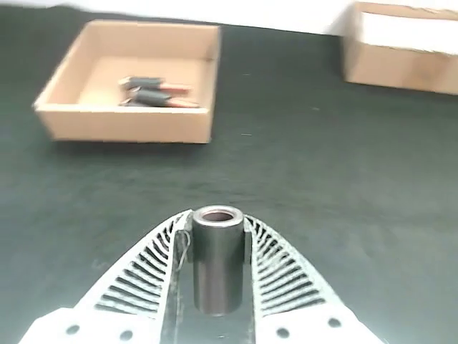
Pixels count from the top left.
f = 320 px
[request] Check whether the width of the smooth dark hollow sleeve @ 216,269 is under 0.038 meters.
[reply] Yes.
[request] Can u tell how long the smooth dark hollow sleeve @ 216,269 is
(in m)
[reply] 0.042 meters.
